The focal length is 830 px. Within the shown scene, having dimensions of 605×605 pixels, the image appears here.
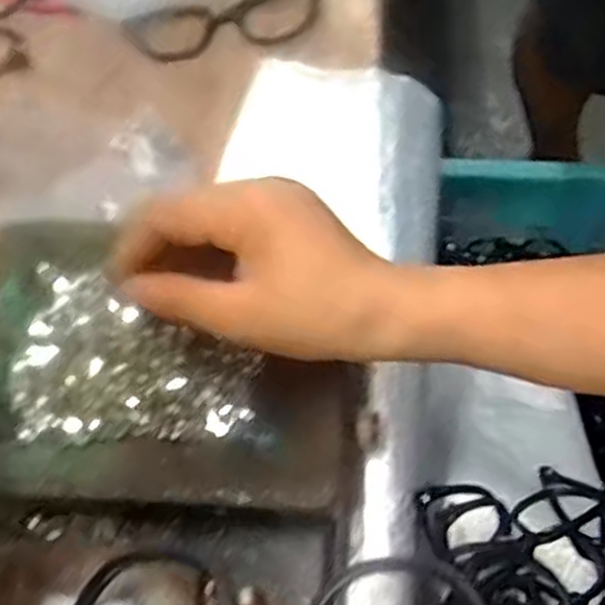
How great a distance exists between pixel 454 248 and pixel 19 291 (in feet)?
3.758

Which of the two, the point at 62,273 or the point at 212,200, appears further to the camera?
the point at 62,273

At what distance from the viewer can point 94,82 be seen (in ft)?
2.323

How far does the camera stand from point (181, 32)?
2.298 ft

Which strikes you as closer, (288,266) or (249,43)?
(288,266)

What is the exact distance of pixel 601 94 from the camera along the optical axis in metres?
2.258

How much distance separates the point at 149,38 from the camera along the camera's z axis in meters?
0.697

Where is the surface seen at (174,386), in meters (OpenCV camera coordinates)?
(-0.066, 0.044, 0.433)

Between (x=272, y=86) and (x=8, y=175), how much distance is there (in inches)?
8.43

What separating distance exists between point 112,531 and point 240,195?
0.626 feet

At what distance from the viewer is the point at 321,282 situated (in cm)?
36.1

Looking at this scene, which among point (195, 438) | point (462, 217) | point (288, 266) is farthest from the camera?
point (462, 217)

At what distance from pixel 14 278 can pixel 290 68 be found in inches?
11.45

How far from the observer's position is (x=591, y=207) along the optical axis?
4.292 ft

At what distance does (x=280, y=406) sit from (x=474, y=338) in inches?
4.42

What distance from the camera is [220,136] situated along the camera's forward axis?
0.670 metres

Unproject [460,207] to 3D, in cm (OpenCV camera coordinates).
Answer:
(26.9, -16.0, 140.7)

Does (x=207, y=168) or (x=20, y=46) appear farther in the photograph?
(x=20, y=46)

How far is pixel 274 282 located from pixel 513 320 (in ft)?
0.387

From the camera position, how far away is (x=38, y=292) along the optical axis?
1.574 ft

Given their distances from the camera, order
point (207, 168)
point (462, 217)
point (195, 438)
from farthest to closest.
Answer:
point (462, 217)
point (207, 168)
point (195, 438)

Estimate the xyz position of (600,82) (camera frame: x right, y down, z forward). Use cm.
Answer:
(79.3, -58.4, 220.3)

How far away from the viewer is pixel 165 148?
2.023 ft
